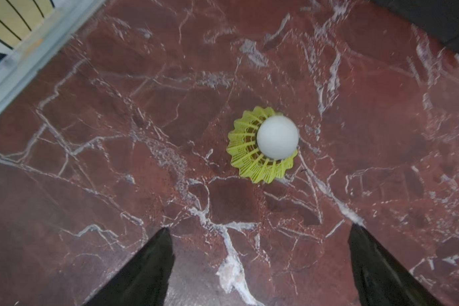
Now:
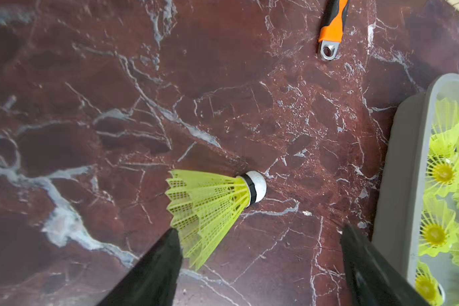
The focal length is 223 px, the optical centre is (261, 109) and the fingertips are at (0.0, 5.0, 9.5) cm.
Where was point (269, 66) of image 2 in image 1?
[424, 150]
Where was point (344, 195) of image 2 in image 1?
out of view
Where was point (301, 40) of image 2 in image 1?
out of view
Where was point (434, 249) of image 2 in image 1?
out of view
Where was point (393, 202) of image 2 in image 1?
out of view
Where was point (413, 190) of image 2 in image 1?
out of view
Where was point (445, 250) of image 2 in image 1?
out of view
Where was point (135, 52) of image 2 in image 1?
[301, 121]
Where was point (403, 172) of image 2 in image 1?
out of view
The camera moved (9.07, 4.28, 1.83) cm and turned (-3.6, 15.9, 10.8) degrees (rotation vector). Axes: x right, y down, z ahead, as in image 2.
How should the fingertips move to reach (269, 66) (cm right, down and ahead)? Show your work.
In image 1: (424, 150)
Lens distortion: small
Corrected for the turn = (424, 150) rotated by (3.6, -15.9, -10.8) degrees = (346, 110)
Shift in x = 346 - 269 = 77 px
Pixels from centre = 346 - 261 = 85 px
Depth = (focal length * move right - pixels from centre * move ahead) / shift = (223 * 9.07 - 85 * 1.83) / 77 = (2022.61 - 155.55) / 77 = 1867.06 / 77 = 24.2 cm
Right of the camera: about 0.9 cm
Down from the camera: about -4.4 cm
From the fingertips = (right, down, depth) - fingertips = (0.9, -4.4, 24.2) - (0.0, 5.0, 9.5) = (0.9, -9.4, 14.7) cm
Would the fingertips close on that exact spot? no
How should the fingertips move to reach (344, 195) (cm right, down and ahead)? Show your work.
In image 1: out of view, so can't triangulate
Estimated depth: about 25.1 cm
Right of the camera: about 9.4 cm
Down from the camera: about 9.0 cm
From the fingertips = (right, down, depth) - fingertips = (9.4, 9.0, 25.1) - (0.0, 5.0, 9.5) = (9.4, 4.0, 15.6) cm
Would the fingertips close on that exact spot? no
